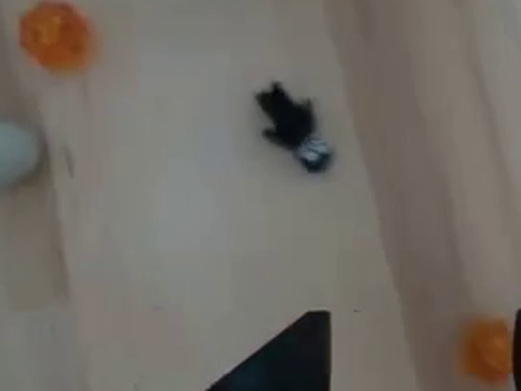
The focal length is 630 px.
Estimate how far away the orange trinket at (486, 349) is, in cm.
22.6
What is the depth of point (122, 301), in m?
0.217
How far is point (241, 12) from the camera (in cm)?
22.9
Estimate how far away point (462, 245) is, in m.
0.235
